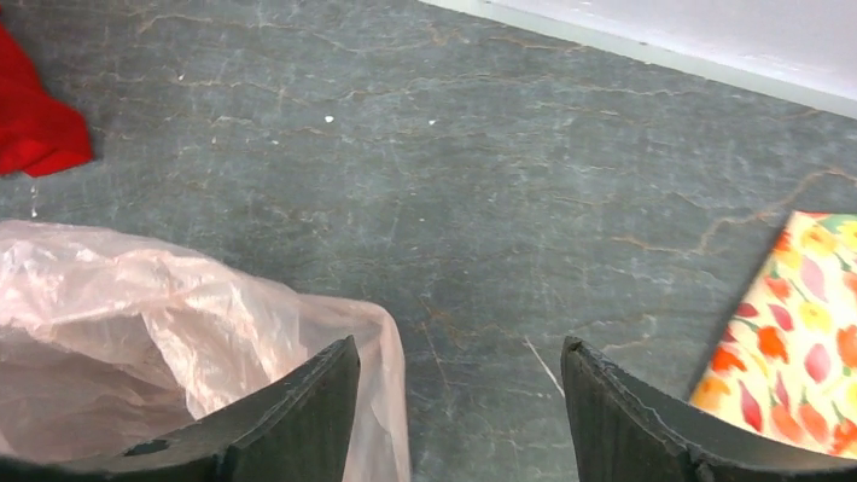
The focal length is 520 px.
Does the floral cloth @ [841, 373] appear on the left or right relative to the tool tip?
right

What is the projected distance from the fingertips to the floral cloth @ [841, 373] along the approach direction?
roughly 121 mm

